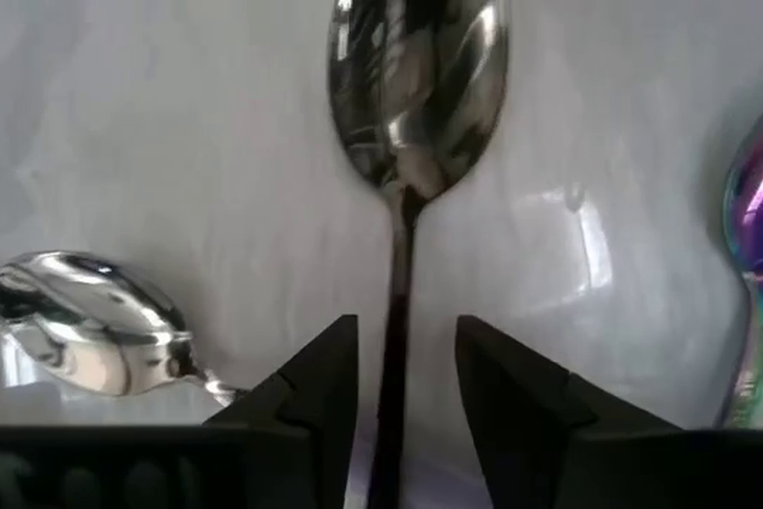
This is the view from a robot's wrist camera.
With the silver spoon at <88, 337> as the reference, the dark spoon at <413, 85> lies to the right in the picture.
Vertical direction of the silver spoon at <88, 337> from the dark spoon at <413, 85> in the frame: down
